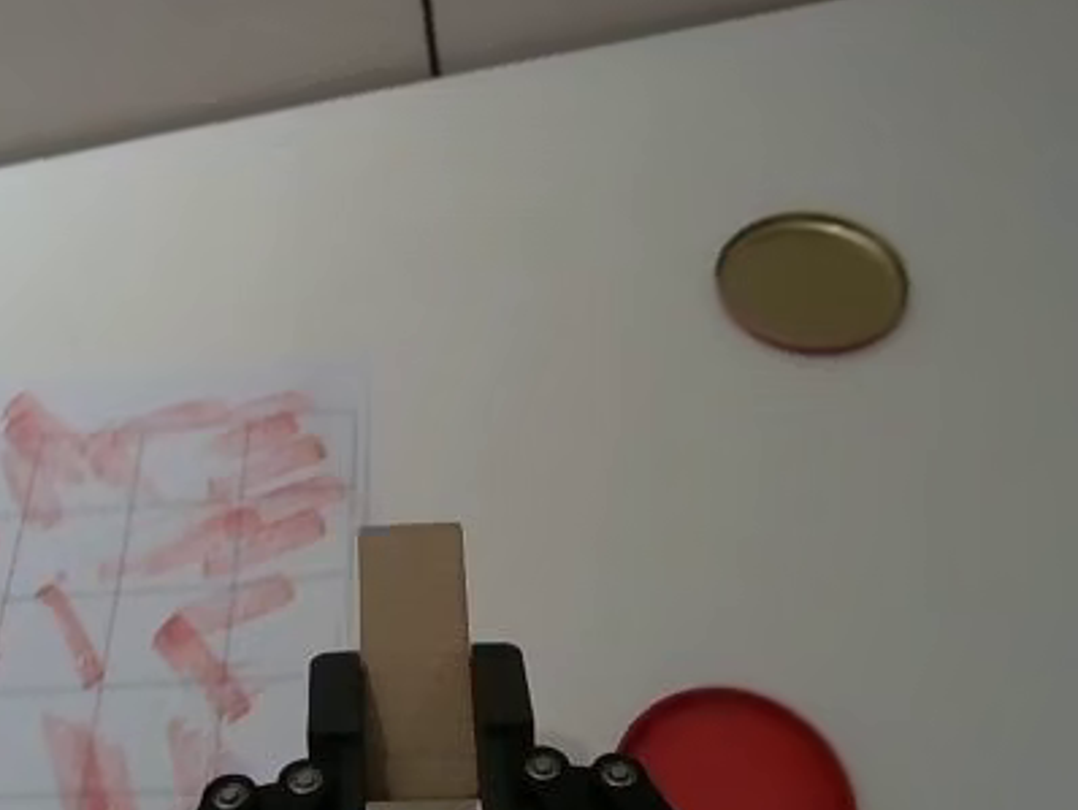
Let's figure out how wide the brass-coloured disc at (811,280) is.
=> It's about 66 millimetres across.
How far back from the lens is the brass-coloured disc at (811,280)?
=> About 387 millimetres from the camera.
How far off is the stamp at (415,635) from whoever took this picture?
=> Close to 158 millimetres.
How far is the stamp at (415,635) away from the brass-coloured disc at (811,280)?
=> The distance is about 285 millimetres.
